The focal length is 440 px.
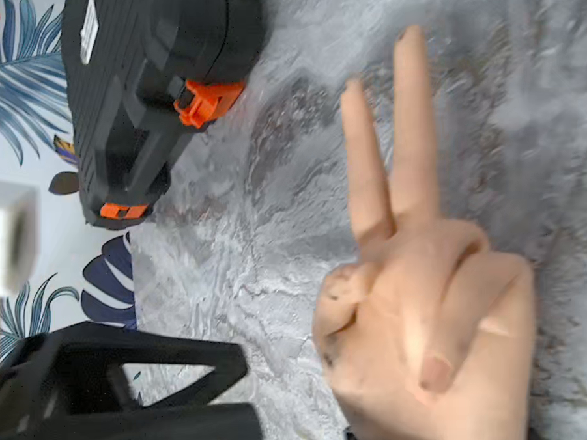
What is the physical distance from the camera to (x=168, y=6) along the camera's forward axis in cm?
28.8

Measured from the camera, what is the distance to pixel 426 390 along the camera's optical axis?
14.0cm

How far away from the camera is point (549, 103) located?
17.3 cm

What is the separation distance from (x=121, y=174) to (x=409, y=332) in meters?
0.413

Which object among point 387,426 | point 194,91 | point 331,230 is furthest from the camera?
point 194,91

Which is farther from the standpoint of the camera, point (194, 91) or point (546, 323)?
point (194, 91)

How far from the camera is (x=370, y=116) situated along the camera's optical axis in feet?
0.668

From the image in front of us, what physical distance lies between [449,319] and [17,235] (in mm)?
134

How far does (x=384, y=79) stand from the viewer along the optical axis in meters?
0.240

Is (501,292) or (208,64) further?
(208,64)

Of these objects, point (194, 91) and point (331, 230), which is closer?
point (331, 230)

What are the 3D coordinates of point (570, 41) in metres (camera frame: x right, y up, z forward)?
(0.101, 0.060, 0.168)

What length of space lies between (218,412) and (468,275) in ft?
0.317

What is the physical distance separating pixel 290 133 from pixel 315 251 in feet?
0.263

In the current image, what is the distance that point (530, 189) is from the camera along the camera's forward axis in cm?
17.8

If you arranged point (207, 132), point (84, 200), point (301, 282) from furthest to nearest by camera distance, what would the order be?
point (84, 200), point (207, 132), point (301, 282)

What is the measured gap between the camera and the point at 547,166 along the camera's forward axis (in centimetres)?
17.3

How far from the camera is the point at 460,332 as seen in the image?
5.39 inches

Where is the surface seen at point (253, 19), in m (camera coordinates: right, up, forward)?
(-0.028, 0.128, 0.313)

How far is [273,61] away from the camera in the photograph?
32.5 centimetres

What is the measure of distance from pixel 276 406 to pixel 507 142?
0.241 m

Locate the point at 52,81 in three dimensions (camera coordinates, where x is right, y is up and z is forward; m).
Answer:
(-0.370, 0.196, 0.679)

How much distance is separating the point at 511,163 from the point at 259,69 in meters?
0.211
